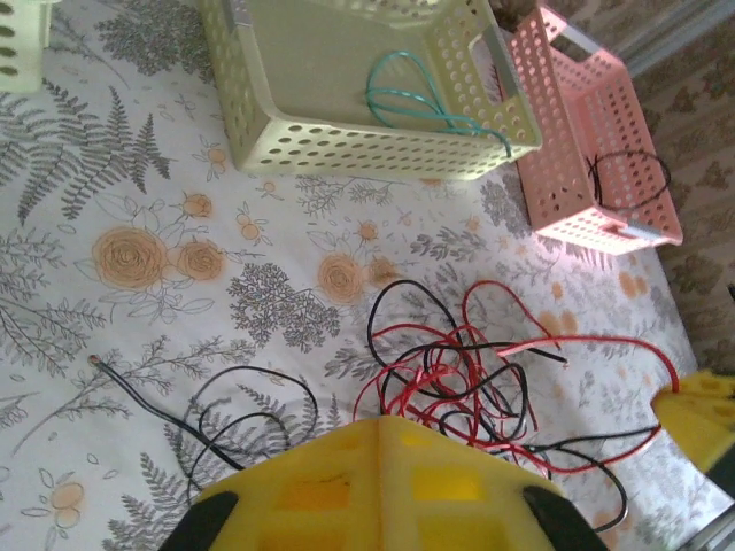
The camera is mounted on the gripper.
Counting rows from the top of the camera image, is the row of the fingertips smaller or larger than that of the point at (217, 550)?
smaller
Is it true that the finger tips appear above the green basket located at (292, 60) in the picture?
no
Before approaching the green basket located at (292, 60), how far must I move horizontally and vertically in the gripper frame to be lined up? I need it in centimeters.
7.3 cm left, 7.2 cm up
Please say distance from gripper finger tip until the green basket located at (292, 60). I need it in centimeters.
37.8 cm
